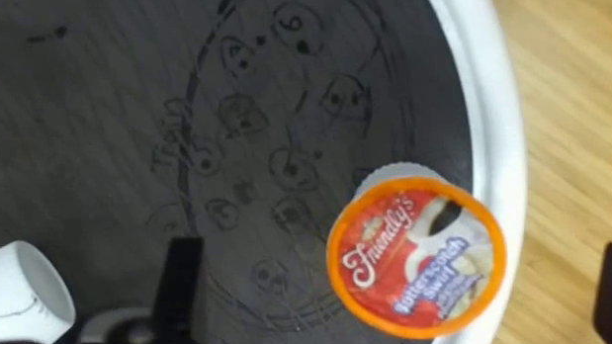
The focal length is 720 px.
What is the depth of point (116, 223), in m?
0.257
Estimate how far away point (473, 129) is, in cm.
24.0
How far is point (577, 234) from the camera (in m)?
0.437
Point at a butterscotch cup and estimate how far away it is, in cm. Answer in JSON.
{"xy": [416, 258], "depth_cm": 20.6}
